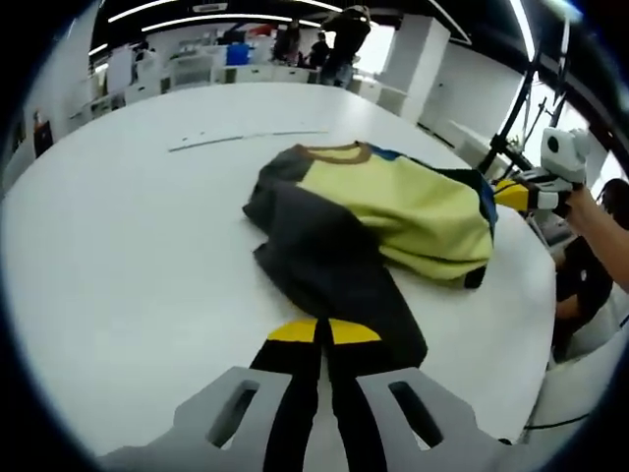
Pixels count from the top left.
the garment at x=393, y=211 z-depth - 0.156 m.
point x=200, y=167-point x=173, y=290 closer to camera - Point x=173, y=290.
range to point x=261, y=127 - 0.329 m.
